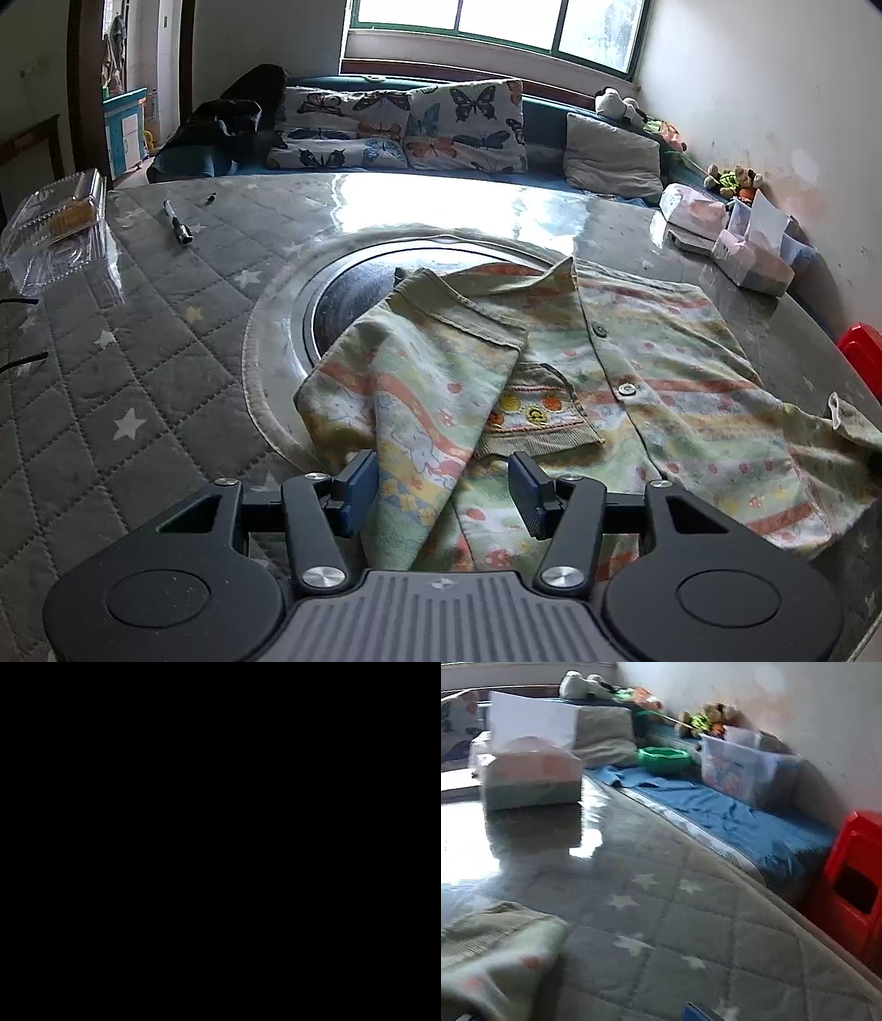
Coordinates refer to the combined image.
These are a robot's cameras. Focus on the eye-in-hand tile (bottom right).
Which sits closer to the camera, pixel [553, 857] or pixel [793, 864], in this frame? pixel [553, 857]
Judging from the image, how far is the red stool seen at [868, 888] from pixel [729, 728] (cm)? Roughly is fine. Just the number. 92
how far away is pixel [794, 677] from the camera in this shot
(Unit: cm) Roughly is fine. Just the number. 160
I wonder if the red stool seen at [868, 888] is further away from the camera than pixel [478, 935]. Yes.
